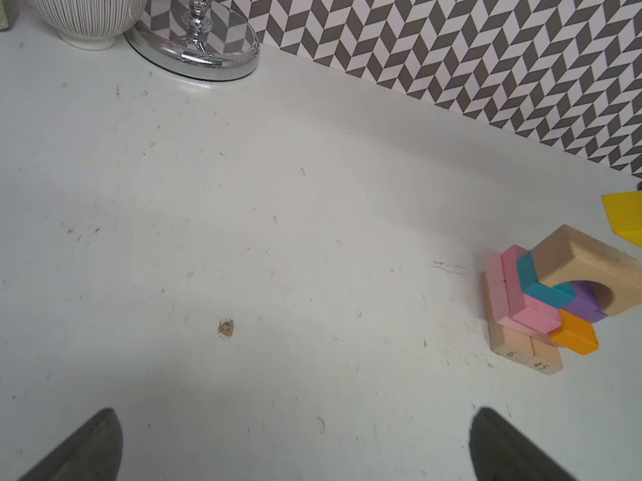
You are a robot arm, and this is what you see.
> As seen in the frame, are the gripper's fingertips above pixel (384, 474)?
yes
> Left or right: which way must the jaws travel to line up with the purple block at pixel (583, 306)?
right
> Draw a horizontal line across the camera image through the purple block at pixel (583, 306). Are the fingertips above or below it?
below
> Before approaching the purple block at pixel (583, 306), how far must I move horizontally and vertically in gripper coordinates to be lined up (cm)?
right 21.1 centimeters; down 7.3 centimeters
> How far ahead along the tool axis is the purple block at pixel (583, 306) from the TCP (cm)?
roughly 13.5 centimeters
